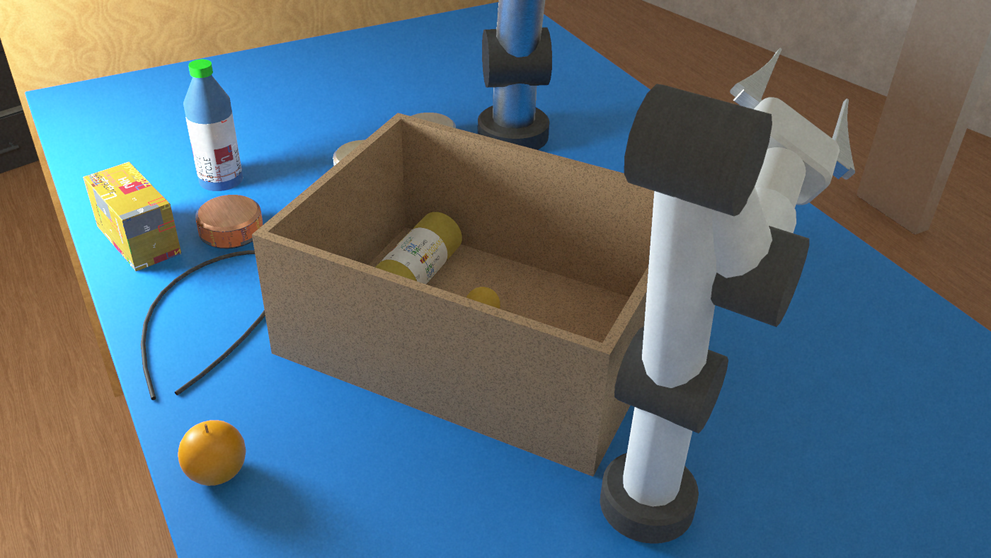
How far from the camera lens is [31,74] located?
5.155 feet

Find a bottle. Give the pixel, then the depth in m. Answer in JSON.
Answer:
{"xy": [212, 130], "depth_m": 1.301}

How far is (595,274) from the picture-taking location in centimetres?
119.5

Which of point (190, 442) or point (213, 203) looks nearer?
point (190, 442)

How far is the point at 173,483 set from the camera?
0.947 meters

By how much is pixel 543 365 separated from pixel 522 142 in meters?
0.610

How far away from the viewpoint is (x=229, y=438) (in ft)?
3.034

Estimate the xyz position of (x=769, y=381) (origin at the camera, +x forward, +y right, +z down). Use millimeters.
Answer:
(1083, 314, 117)

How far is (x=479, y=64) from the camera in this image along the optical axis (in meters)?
1.706

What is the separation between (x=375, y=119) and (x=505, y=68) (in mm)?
267

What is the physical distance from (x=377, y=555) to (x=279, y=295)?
0.307 metres

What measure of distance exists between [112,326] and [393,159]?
396 millimetres

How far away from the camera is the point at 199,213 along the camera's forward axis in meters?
1.255

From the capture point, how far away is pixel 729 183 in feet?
1.967

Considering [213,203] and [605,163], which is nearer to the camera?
[213,203]

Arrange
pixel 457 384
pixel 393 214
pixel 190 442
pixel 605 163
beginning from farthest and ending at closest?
pixel 605 163
pixel 393 214
pixel 457 384
pixel 190 442

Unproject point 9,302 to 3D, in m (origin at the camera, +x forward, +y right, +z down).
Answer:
(2.257, -1.159, 0.057)

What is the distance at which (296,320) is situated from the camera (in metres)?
1.041
